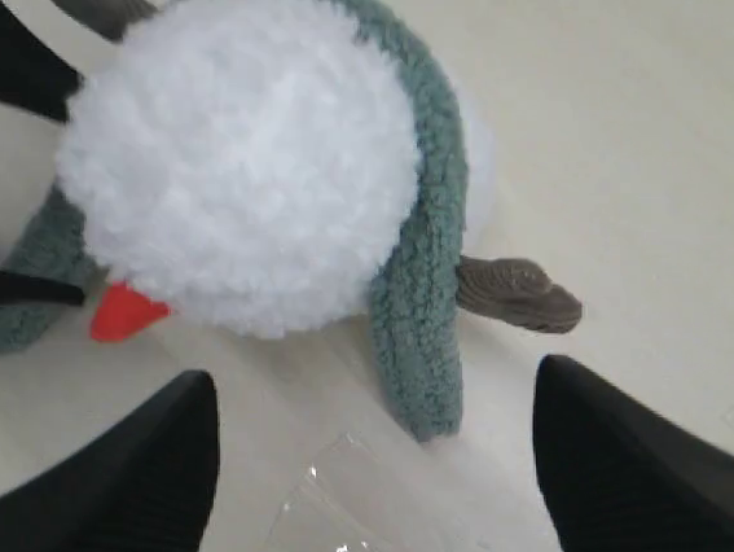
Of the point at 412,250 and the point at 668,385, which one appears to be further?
the point at 668,385

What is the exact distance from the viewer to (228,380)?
1.031ft

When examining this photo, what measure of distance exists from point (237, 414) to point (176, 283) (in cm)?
15.6

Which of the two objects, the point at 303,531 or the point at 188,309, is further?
the point at 303,531

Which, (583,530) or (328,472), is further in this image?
(328,472)

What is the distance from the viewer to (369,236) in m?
0.181

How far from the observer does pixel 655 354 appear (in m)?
0.317

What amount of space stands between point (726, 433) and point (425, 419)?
0.494 ft

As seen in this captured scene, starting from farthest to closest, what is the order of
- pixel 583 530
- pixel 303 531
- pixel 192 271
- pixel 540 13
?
pixel 540 13
pixel 303 531
pixel 192 271
pixel 583 530

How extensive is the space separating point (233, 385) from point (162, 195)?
17.2 centimetres

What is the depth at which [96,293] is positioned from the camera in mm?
322

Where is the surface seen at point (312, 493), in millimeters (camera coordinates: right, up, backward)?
(-26, -102, -304)

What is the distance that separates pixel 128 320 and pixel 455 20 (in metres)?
0.258

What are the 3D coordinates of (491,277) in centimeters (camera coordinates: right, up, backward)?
(4.0, -0.1, -20.8)

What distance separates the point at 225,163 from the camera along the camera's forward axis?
0.516 feet

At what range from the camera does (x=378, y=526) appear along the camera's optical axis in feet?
0.987

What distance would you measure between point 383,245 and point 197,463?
0.318 feet

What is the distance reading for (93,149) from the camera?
16.2cm

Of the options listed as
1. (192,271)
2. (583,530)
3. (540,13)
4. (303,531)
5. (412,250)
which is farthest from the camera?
(540,13)

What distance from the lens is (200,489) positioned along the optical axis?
0.107m

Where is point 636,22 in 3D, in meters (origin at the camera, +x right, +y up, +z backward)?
(0.148, 0.139, -0.355)

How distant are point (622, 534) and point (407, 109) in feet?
0.419

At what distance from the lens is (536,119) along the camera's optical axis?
34.3 cm
